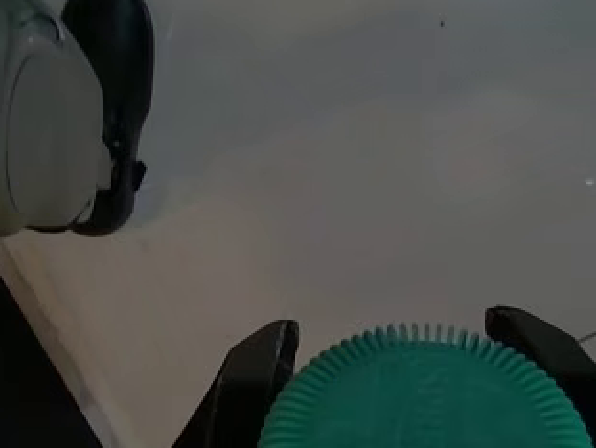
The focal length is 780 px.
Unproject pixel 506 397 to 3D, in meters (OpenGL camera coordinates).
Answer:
(0.019, -0.016, -0.070)

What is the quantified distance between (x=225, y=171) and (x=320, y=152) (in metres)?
0.08

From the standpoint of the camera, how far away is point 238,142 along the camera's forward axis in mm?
620

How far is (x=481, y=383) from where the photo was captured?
7.1 cm

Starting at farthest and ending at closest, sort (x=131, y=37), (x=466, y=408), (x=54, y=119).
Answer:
(x=131, y=37), (x=54, y=119), (x=466, y=408)

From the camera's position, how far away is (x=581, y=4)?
0.60m

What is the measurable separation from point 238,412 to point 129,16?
0.53m

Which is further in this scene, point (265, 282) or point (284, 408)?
point (265, 282)

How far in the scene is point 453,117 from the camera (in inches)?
24.49

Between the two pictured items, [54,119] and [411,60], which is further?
[411,60]

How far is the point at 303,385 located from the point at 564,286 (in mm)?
639

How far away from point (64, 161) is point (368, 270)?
0.37 metres

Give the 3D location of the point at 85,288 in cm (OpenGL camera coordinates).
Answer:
(-17.2, -5.2, -63.8)

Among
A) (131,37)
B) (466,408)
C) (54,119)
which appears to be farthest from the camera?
(131,37)

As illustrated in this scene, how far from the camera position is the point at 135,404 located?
66.9cm

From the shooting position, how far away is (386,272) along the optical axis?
2.146 feet

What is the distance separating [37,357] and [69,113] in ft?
1.19

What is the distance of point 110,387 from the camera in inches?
26.06

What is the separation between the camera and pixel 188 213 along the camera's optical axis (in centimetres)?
63.3

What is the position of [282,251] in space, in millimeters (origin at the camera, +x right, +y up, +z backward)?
(-12, -22, -643)

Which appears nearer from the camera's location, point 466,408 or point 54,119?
point 466,408

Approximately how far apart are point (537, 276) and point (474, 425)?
62.7 centimetres

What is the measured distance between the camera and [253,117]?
616 millimetres
